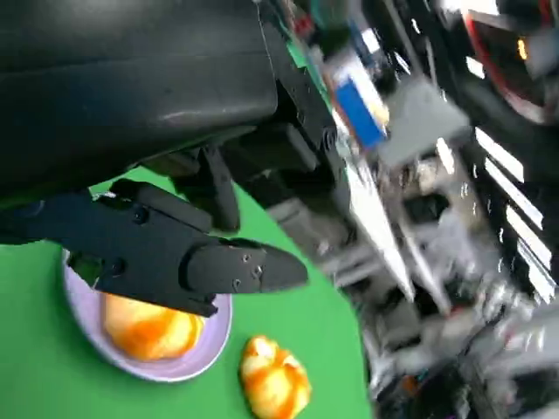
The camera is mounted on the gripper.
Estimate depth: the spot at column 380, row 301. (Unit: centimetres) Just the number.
281.8

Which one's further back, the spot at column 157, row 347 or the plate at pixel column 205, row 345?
plate at pixel column 205, row 345

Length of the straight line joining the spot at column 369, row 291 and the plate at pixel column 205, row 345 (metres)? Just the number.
2.681

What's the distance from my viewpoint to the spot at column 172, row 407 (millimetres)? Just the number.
313

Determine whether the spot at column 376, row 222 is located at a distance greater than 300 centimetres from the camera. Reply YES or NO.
NO

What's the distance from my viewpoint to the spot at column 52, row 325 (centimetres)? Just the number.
26.0

